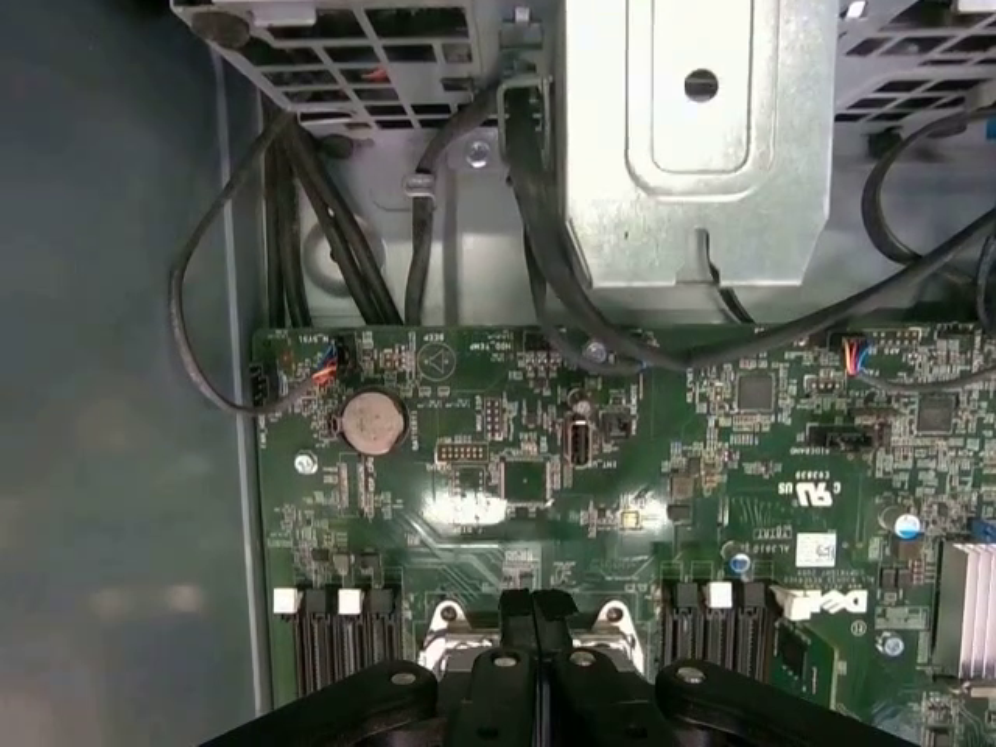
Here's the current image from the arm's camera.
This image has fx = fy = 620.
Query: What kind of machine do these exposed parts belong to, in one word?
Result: Computer
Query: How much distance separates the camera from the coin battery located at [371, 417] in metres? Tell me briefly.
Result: 0.195 meters, roughly.
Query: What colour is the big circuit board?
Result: The circuit board is green.
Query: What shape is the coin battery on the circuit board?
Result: Round and flat
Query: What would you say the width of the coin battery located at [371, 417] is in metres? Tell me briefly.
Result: Probably around 0.022 meters.
